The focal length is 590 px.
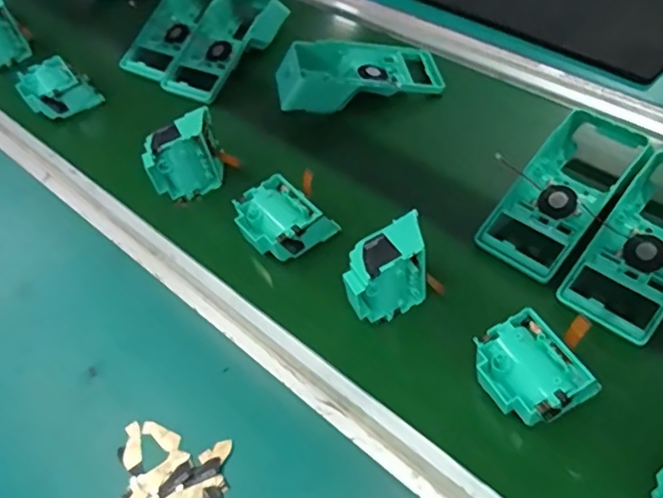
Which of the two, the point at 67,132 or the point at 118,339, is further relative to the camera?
the point at 67,132

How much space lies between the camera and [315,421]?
579 mm

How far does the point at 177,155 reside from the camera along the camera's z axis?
23.44 inches

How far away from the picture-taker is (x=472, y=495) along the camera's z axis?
398 millimetres

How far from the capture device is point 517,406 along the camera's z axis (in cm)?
40.3

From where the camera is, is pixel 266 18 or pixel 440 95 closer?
pixel 440 95

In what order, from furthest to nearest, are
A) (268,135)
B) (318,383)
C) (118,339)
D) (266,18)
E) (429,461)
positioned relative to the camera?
1. (266,18)
2. (268,135)
3. (118,339)
4. (318,383)
5. (429,461)

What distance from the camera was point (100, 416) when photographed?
1.664 feet

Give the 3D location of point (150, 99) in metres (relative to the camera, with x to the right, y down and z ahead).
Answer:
(-0.234, -0.194, 0.787)

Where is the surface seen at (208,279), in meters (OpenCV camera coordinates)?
(-0.114, 0.029, 0.555)

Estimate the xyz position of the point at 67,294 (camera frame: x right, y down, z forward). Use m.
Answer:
(-0.249, 0.044, 0.570)

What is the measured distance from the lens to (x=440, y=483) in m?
0.409

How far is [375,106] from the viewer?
2.288 feet

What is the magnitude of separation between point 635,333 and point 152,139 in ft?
1.546

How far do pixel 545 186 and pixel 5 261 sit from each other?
0.532 meters

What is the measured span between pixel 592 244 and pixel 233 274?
38.2cm

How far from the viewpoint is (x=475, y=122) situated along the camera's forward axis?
66.2 centimetres

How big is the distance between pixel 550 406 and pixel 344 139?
0.391 meters

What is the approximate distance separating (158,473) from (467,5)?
2.293 ft

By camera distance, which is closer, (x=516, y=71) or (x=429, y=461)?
(x=429, y=461)

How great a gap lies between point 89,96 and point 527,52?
55.0cm

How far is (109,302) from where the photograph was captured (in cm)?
55.7

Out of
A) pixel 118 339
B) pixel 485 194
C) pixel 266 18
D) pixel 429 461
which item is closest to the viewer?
pixel 429 461
